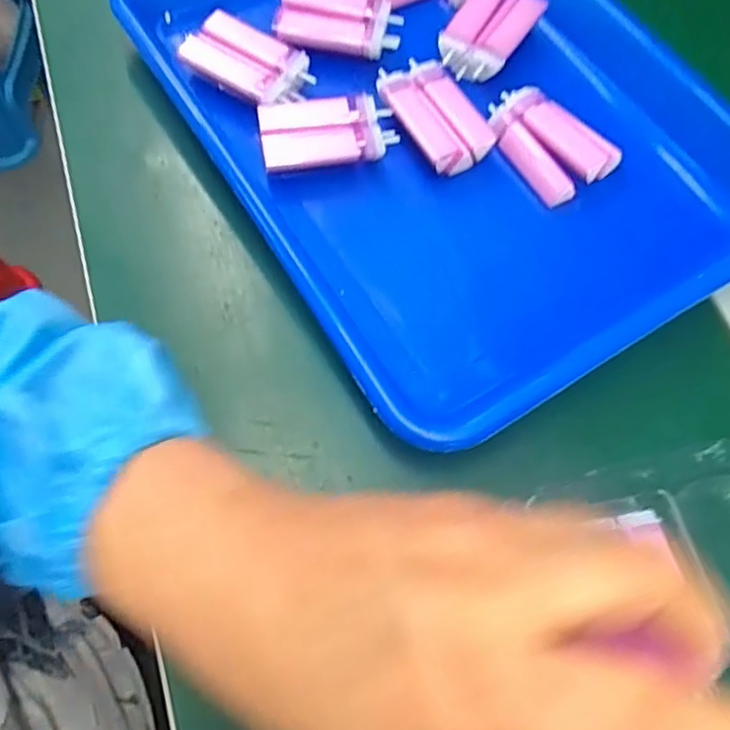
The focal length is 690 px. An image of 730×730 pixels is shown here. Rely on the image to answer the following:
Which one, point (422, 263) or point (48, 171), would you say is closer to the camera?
point (422, 263)

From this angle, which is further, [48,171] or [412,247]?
[48,171]

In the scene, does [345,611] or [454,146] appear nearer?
[345,611]

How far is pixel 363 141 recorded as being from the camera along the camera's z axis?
0.359 metres

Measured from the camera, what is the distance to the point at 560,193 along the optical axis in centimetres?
36.2

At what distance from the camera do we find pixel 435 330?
33.9 cm

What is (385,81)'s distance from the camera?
0.368 meters

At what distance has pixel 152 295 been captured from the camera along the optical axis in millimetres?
338

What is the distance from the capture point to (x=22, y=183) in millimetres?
1323

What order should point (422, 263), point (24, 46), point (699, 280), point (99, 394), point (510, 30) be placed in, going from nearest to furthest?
point (99, 394)
point (699, 280)
point (422, 263)
point (510, 30)
point (24, 46)

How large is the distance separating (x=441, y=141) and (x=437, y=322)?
9.4 centimetres

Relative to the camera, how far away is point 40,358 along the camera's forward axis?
22.3 cm

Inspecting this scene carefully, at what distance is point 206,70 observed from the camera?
1.198ft

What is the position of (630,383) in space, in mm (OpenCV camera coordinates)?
(141, 9, 370)

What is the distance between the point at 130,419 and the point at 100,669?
0.231m

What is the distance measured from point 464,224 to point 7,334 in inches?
9.05

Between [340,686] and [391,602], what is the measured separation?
2.3 cm

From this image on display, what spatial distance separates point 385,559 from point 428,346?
6.45 inches

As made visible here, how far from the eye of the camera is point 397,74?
37.0cm

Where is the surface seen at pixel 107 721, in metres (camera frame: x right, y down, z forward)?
(-0.134, 0.185, 0.357)

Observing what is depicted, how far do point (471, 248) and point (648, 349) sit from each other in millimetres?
108

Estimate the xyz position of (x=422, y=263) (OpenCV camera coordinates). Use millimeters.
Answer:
(30, -53, 356)

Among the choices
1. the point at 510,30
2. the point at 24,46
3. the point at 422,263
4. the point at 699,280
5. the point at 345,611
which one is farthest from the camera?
the point at 24,46
